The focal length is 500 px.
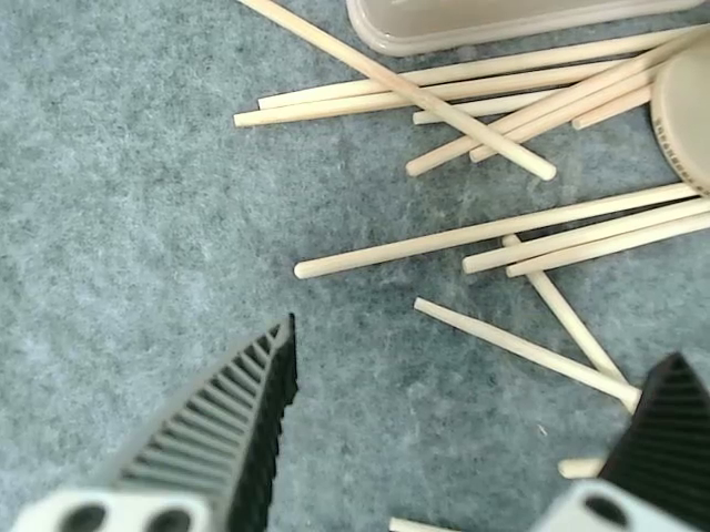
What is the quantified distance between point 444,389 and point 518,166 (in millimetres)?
83

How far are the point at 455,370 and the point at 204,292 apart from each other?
0.094m

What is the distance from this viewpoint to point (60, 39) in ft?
0.601

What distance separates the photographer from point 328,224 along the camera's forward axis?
18.1 cm

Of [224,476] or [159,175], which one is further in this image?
[159,175]

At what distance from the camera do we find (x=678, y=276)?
0.177m

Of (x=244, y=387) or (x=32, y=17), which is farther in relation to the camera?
(x=32, y=17)

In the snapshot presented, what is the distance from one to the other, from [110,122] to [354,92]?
3.50 inches

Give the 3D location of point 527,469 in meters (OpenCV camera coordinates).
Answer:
(0.065, 0.074, 0.181)

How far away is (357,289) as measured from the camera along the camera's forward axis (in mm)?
180

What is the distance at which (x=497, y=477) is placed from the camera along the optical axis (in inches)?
7.15

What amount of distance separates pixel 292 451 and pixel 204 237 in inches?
3.27

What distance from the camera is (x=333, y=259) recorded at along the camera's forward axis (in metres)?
0.178

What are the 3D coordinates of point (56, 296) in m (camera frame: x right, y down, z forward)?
(-0.104, 0.012, 0.183)

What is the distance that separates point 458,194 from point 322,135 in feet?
0.174

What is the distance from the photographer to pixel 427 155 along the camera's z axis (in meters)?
0.178

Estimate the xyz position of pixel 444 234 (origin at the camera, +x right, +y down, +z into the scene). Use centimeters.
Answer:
(3.5, -1.0, 17.6)

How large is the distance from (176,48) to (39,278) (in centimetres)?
9.7

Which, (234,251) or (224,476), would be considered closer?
(224,476)

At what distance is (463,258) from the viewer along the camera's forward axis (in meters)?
0.179

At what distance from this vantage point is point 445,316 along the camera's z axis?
0.179m
